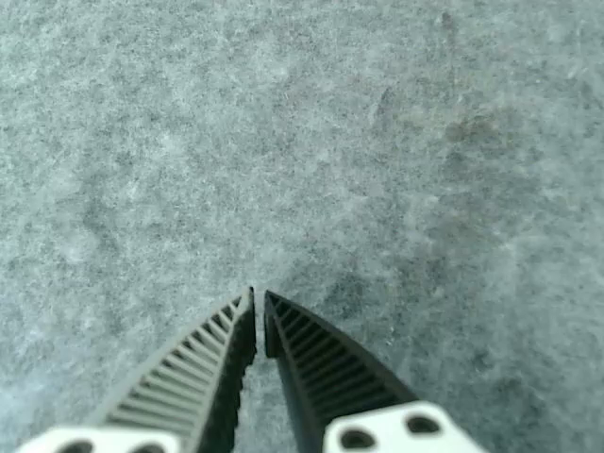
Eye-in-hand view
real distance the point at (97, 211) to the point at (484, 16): 16.2 centimeters.
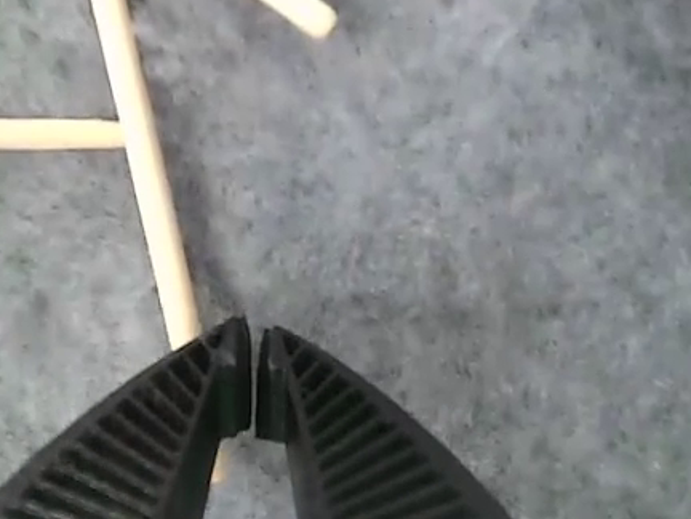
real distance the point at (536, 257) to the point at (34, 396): 9.4 centimeters.
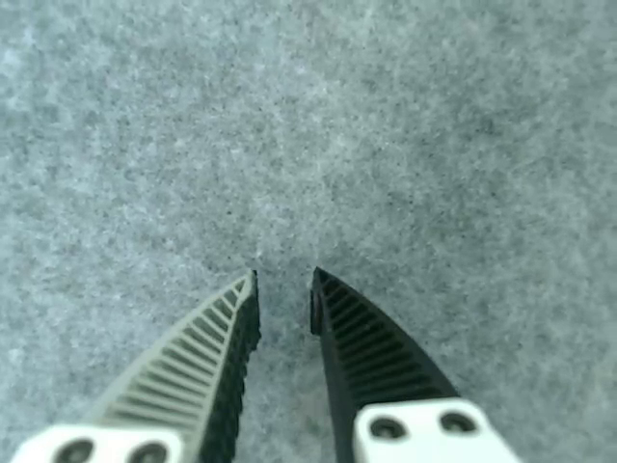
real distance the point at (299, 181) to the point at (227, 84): 3.3 centimeters.
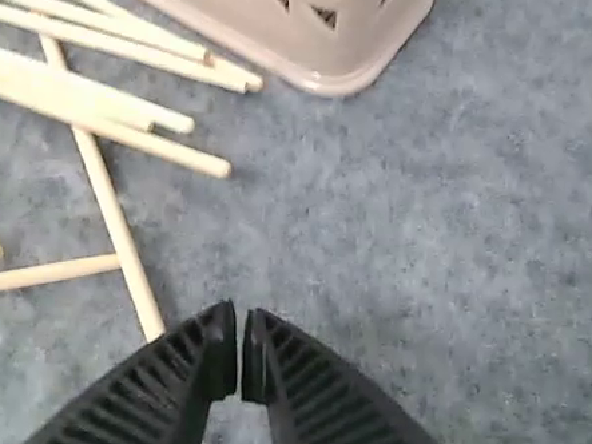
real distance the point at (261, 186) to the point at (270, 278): 3.1 centimeters.
